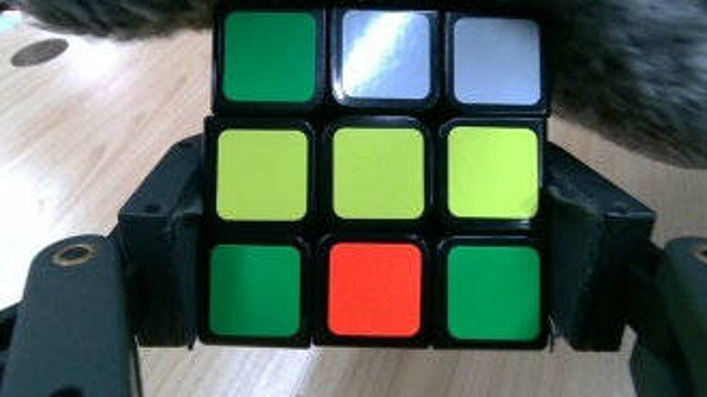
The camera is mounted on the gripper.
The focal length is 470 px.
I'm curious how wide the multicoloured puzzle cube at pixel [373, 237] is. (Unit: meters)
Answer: roughly 0.060 meters
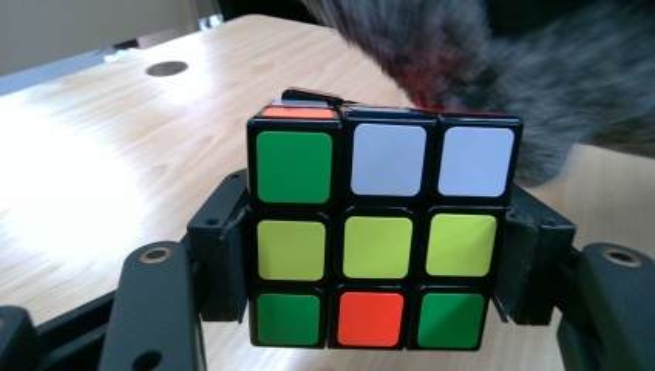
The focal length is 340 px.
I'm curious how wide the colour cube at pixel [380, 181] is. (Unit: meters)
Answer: roughly 0.061 meters
